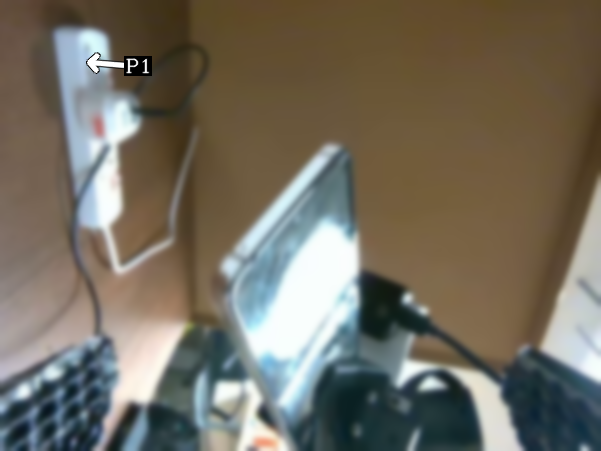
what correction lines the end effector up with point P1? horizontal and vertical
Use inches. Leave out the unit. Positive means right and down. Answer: [-8.8, -1.2]
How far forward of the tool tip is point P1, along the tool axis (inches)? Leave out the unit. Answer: 14.3
